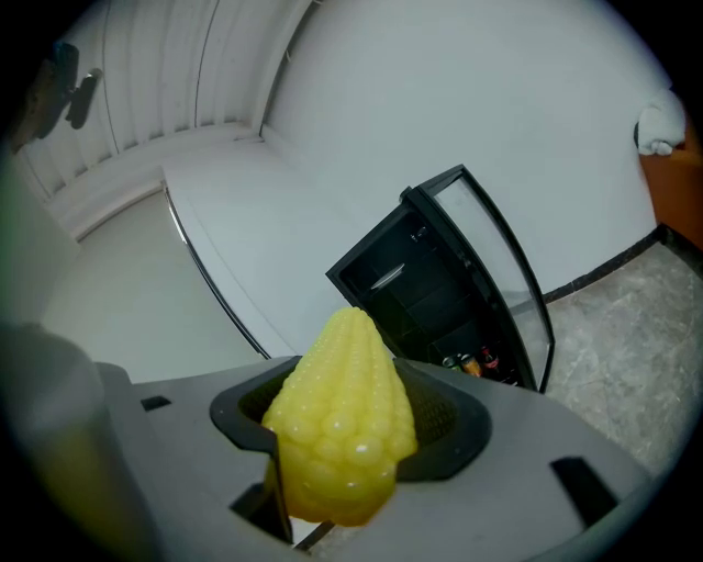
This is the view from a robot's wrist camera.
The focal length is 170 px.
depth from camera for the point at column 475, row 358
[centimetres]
Somewhere near 58.9 cm.

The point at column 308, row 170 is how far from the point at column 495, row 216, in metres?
I'd say 1.406 m.

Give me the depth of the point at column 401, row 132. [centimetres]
About 77.6 cm from the camera.

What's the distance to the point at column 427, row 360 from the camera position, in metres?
The depth is 0.665 m.

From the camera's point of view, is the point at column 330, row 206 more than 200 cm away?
no

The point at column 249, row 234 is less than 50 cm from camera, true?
no

